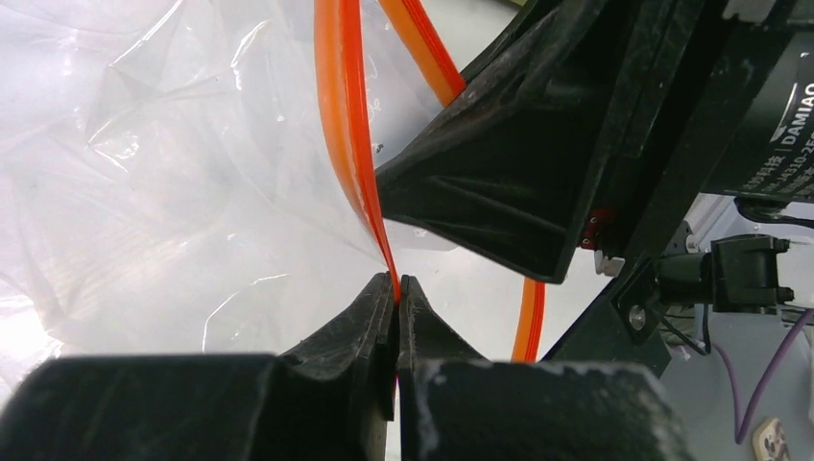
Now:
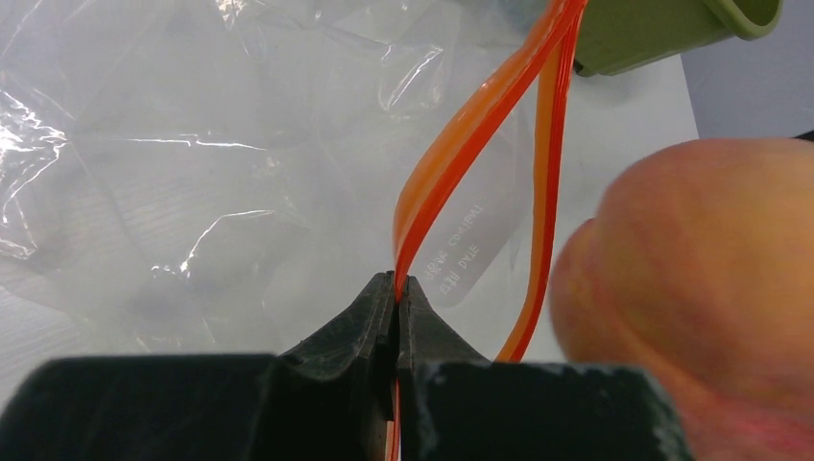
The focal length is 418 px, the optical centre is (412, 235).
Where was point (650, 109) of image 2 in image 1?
hidden
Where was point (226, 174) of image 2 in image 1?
[180, 204]
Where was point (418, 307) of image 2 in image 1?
on the gripper
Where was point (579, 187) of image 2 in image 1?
hidden
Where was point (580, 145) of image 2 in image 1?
hidden
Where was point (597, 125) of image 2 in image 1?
hidden
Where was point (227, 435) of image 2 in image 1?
on the gripper
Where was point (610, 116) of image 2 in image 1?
hidden
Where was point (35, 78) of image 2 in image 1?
out of view
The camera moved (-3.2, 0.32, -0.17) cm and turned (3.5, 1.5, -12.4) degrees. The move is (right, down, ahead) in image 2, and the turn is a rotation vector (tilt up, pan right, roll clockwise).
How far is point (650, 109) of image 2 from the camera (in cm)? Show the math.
Match in image 1: hidden, so can't triangulate
Depth by eye ≈ 56.2 cm
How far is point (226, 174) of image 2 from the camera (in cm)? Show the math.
Match in image 1: (180, 204)
Lens distortion: small
Without the rotation = (180, 204) rotated by (-3.5, -1.5, 12.4) degrees = (177, 178)
Shift in x = 177 - 226 = -49 px
Pixels from centre = 177 - 412 = -235 px
Depth = (focal length * move right - pixels from centre * move ahead) / shift = (418 * (-3.2) - (-235) * (-0.17)) / (-49) = (-1337.6 - 39.95) / (-49) = -1377.55 / (-49) = 28.1 cm
